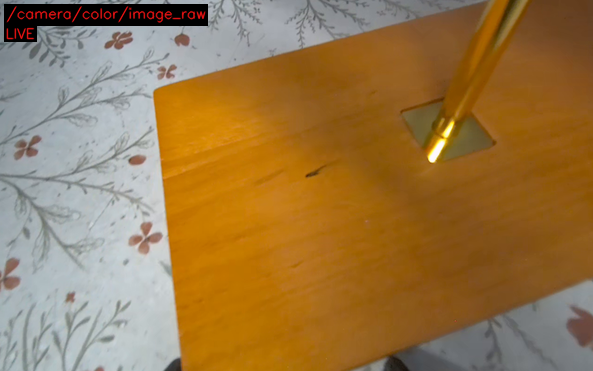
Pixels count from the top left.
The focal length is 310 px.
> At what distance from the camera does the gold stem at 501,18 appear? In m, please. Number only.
0.09
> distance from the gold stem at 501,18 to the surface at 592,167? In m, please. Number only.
0.06
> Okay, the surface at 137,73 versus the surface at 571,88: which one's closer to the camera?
surface at 571,88
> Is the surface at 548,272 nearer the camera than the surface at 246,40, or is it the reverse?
surface at 548,272
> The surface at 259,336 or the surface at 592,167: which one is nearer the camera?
surface at 259,336
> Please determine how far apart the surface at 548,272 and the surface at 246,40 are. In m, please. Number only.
0.17
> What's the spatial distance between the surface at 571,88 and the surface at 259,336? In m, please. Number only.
0.15
